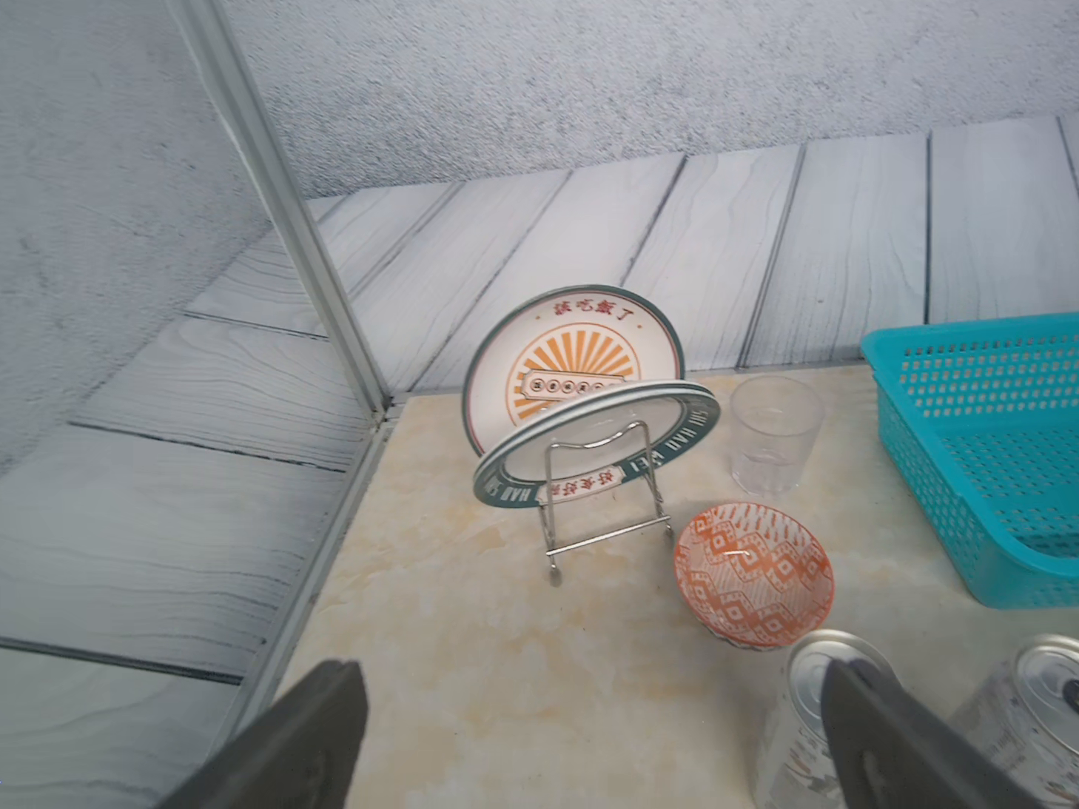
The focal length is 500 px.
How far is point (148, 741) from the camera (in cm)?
36.3
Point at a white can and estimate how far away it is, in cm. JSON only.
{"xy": [794, 770], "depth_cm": 24.6}
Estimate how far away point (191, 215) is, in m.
0.427
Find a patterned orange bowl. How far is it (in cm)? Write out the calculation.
Position in the image: (750, 563)
Endpoints: (694, 613), (812, 534)
Size in the image = √((812 − 694)² + (613 − 534)²) = 142 px
True size ≈ 10.9 cm
Depth = focal length × true size / size in the image = 500 × 10.9 / 142 = 38.4 cm
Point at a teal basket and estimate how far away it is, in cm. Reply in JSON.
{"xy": [1075, 434], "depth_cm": 50.0}
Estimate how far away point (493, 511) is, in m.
0.504
